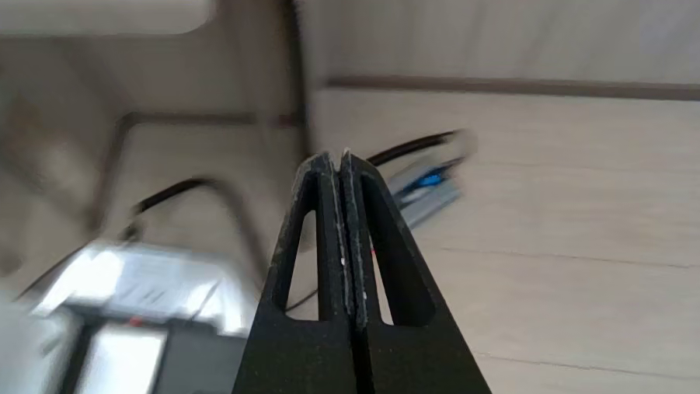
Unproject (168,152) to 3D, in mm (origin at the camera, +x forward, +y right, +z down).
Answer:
(1162, -436, -107)

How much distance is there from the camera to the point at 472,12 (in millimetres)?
963

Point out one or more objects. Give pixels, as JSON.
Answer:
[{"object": "dark cable", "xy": [407, 148]}]

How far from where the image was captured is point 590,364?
3.148 feet

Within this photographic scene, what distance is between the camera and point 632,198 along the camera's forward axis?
1.08 metres

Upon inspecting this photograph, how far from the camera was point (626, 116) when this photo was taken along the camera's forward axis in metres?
1.14

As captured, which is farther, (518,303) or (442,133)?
(442,133)

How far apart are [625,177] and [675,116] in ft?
0.61

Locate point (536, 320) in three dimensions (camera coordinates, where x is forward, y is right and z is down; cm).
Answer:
(99.0, 34.7, 23.2)

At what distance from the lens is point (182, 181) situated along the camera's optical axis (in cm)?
110.0

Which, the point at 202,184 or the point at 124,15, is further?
the point at 202,184

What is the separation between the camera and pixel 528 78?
1.14 metres

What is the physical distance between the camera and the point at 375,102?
118.6 cm

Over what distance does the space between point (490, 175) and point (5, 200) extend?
3.675 ft

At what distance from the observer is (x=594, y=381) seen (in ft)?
3.11

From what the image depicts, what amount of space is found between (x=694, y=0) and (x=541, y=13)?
0.24 m

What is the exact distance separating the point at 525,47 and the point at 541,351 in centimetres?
59.1

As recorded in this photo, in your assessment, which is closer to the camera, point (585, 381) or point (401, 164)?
point (585, 381)
